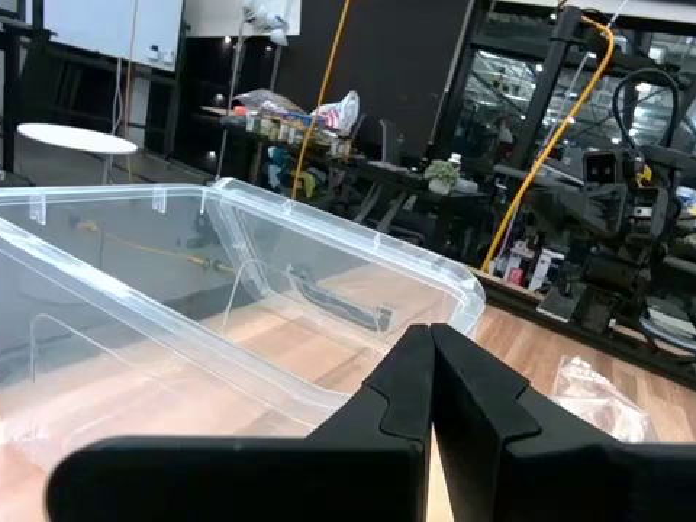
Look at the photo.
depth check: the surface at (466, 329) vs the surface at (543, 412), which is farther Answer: the surface at (466, 329)
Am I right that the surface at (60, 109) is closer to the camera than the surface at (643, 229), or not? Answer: no
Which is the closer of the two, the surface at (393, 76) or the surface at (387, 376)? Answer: the surface at (387, 376)
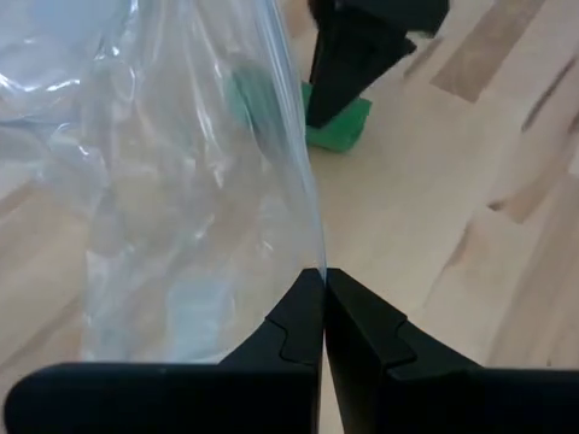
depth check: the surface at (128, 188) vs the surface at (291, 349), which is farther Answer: the surface at (128, 188)
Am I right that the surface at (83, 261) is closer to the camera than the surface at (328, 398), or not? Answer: no
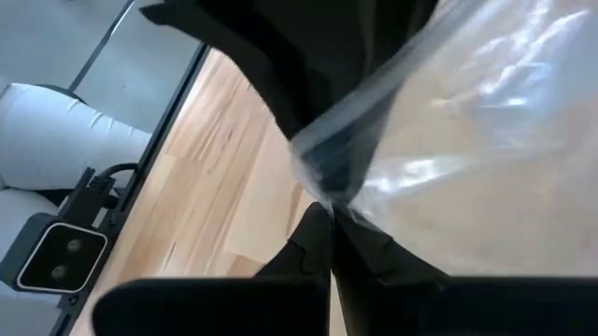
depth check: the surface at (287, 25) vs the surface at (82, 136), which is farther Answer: the surface at (82, 136)
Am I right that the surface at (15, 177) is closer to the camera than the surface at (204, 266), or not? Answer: no
